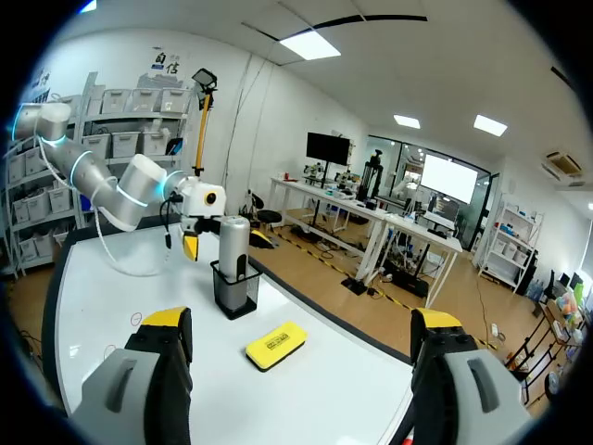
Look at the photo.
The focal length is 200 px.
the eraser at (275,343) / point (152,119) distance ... 200 centimetres.
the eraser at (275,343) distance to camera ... 28 centimetres.
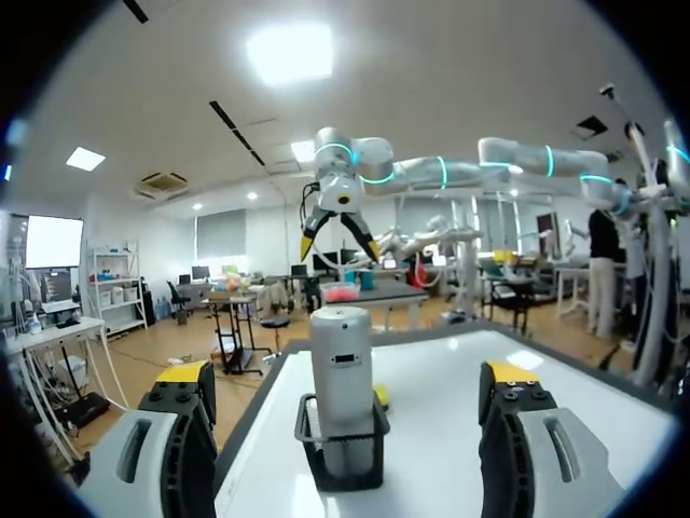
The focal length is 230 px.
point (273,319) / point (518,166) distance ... 247 centimetres.
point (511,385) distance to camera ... 6 centimetres.
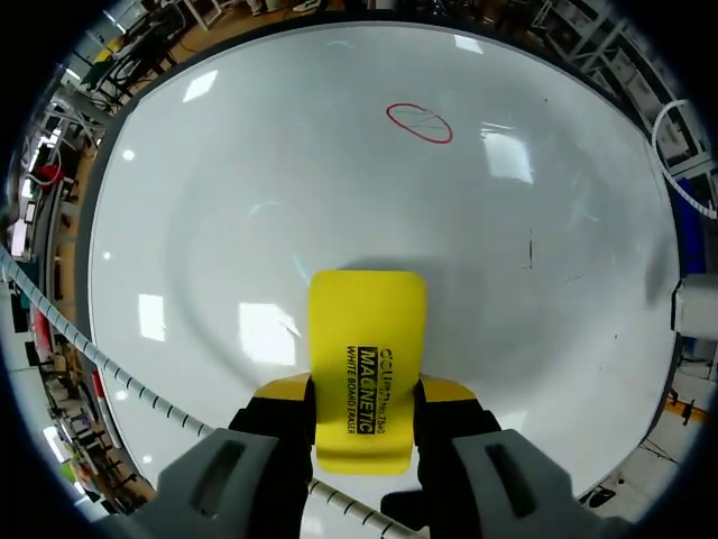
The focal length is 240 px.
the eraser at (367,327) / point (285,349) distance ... 6 centimetres.
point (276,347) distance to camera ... 12 centimetres.
